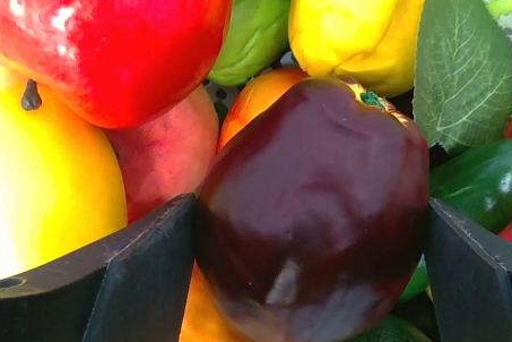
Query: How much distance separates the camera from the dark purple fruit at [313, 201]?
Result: 11.2 centimeters
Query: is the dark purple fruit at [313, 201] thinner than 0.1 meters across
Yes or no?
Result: Yes
